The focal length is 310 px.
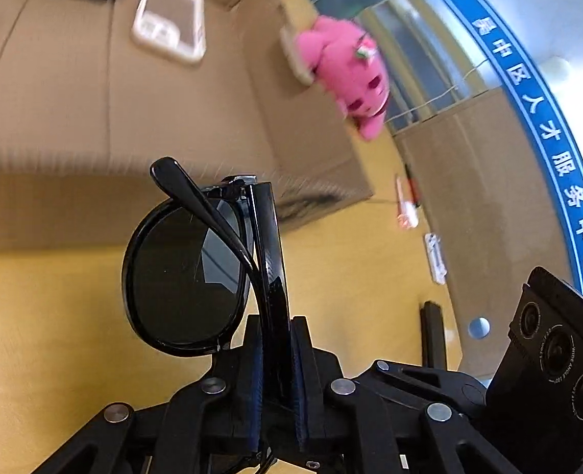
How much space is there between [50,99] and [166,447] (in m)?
0.197

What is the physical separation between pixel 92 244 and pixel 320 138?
207 millimetres

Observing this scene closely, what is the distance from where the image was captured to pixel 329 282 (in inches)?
12.14

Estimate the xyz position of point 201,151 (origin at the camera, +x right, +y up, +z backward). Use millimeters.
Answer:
(-68, 66, -227)

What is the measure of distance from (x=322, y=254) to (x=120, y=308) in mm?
208

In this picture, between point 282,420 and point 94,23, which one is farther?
point 94,23

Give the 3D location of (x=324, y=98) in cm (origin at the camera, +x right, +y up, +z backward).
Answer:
(3.2, 12.7, -26.9)

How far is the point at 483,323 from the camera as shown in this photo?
2.191ft

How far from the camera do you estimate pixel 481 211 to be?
65.3 centimetres

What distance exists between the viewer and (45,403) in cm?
9.7

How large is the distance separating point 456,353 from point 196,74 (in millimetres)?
736

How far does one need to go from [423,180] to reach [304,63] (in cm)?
56.5

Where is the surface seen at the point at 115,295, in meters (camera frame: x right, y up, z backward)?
(-0.094, -0.031, -0.147)

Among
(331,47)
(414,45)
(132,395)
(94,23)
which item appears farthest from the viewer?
(414,45)

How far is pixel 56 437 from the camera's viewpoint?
0.093m

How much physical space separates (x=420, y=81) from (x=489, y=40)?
23.8 cm

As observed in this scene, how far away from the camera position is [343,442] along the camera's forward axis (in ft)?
0.204

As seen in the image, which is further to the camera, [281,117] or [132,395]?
[281,117]

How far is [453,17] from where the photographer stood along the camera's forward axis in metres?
0.606

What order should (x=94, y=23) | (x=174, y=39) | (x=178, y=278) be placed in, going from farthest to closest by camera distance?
1. (x=174, y=39)
2. (x=94, y=23)
3. (x=178, y=278)

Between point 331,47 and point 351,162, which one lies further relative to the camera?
point 331,47

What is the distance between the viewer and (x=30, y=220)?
0.092 meters

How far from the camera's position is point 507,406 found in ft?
0.357
